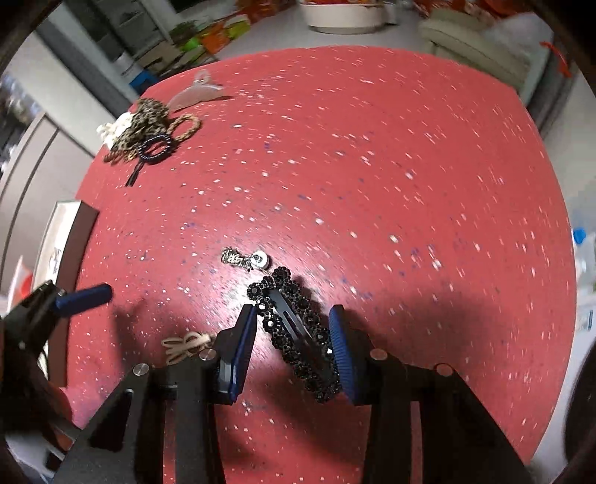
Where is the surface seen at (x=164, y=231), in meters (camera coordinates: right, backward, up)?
(-0.117, -0.188, 0.021)

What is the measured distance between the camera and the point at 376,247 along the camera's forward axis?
0.460ft

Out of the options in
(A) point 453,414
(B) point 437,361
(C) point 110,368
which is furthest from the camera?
(C) point 110,368

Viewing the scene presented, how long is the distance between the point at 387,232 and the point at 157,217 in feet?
0.665

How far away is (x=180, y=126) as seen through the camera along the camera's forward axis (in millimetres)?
243

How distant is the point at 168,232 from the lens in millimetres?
186

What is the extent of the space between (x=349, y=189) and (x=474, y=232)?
0.324ft

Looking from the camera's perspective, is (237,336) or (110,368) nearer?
(237,336)

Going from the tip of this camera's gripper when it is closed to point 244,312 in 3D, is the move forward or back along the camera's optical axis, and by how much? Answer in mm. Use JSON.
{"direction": "back", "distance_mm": 23}

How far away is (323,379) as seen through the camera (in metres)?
0.113

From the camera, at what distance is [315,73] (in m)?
0.218

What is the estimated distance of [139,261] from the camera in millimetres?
186

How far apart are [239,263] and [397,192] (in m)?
0.124

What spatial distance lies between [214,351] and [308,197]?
12.2 cm

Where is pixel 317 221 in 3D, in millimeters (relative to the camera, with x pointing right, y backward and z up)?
(18, -155, 22)

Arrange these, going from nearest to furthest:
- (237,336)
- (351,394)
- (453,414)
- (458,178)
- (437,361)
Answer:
(453,414) < (351,394) < (237,336) < (437,361) < (458,178)

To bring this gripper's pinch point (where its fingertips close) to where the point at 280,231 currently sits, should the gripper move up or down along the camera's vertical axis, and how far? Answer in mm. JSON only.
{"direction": "up", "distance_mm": 53}

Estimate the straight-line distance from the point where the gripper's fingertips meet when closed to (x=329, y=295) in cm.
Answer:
2.6

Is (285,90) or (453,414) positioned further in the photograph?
(285,90)

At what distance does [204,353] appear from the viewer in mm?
75

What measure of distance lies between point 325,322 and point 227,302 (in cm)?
6.8

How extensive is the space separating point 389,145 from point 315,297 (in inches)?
5.35

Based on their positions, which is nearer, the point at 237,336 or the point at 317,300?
the point at 237,336

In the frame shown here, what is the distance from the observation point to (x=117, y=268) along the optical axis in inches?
7.57

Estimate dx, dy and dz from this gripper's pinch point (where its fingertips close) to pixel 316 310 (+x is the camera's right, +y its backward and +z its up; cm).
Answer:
(1.4, -0.8, 0.2)

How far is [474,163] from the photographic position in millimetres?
139

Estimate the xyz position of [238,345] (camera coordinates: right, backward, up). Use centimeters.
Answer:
(-2.1, -8.3, -3.5)
